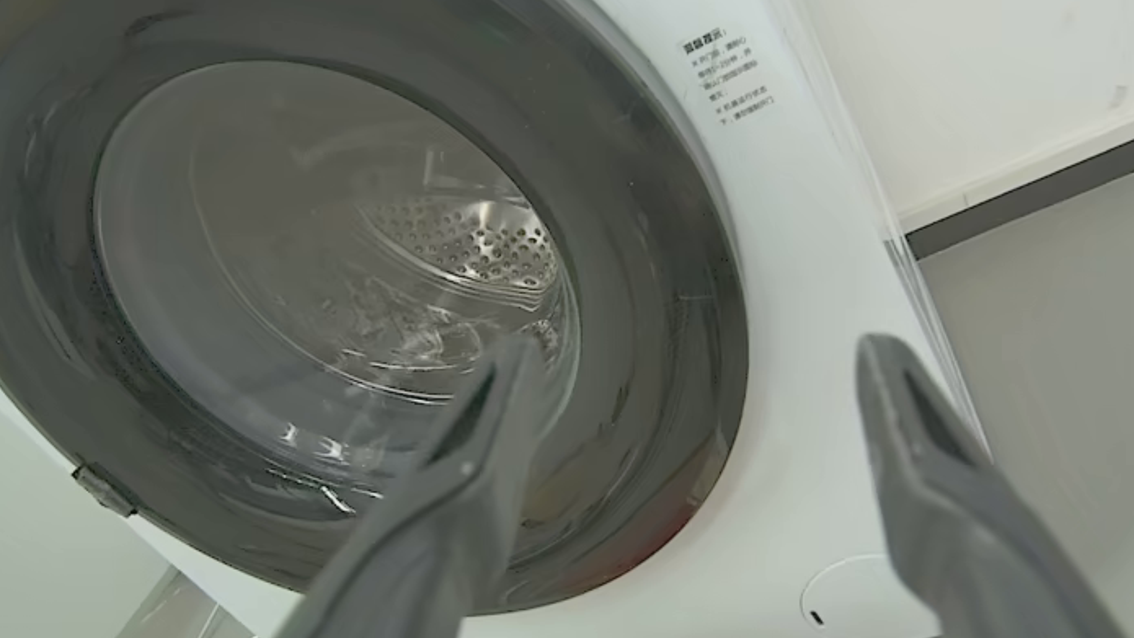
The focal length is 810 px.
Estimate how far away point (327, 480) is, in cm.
58.4
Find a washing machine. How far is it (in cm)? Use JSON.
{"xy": [250, 49], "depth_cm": 39.5}
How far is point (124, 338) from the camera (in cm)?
52.3
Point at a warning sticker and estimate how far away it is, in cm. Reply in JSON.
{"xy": [722, 54], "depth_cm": 39.8}
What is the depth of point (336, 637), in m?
0.070
